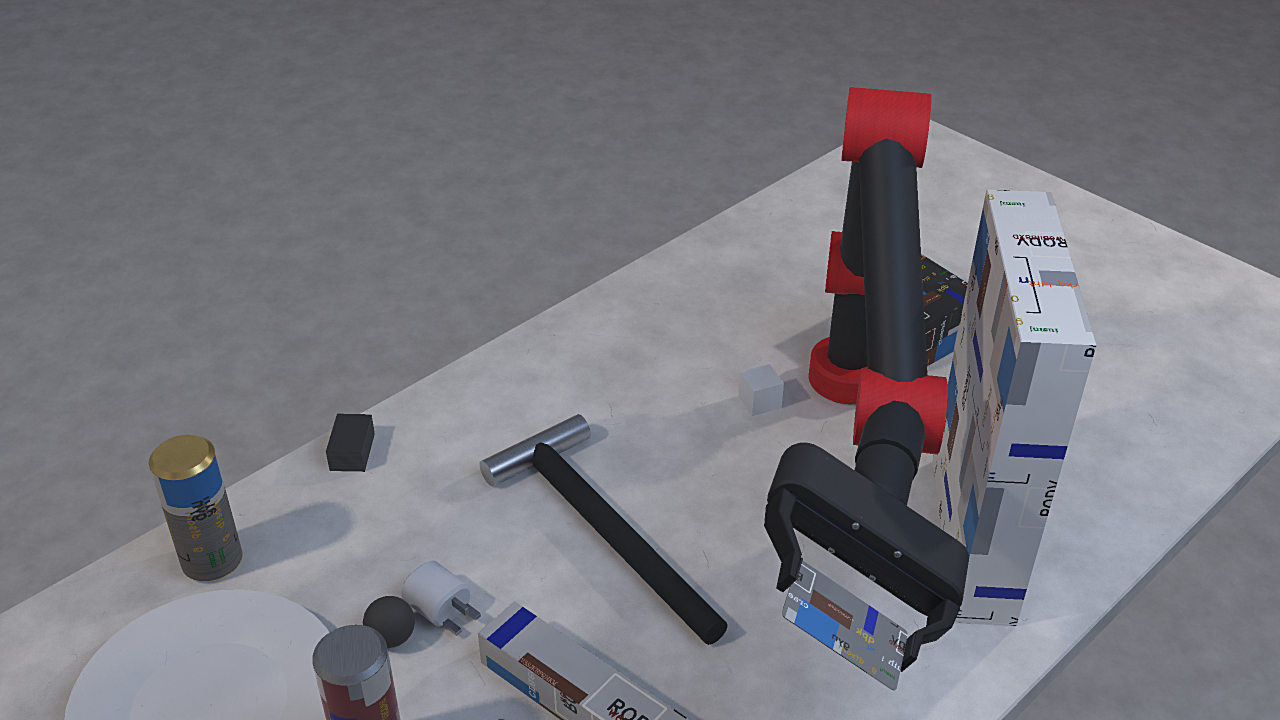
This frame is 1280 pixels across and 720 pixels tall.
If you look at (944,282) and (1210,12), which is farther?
(1210,12)

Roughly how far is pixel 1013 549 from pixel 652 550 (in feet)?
1.003

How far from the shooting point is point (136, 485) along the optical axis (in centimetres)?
251.3

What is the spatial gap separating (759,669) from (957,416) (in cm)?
28.2

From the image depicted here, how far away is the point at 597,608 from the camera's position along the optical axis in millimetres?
1169

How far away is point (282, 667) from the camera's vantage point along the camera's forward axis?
111.4cm

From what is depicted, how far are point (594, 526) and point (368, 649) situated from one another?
30.3cm

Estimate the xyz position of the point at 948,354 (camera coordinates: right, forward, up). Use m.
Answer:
(0.326, 1.434, 0.006)

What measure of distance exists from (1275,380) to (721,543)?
0.627 metres

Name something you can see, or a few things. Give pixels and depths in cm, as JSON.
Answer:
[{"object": "charger", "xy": [438, 595], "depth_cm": 113.5}, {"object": "block", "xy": [350, 442], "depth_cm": 128.9}]

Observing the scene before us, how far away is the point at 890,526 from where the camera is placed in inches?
35.78

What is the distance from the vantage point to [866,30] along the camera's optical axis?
12.950 feet

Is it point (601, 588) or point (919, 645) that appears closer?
point (919, 645)

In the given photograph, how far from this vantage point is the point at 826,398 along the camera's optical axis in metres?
1.373

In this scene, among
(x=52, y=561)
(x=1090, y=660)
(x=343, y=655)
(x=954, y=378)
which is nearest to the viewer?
(x=343, y=655)

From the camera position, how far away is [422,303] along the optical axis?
294.1 cm

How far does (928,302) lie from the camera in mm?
1398

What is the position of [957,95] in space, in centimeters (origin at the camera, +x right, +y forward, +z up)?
(85.6, 365.5, 71.3)
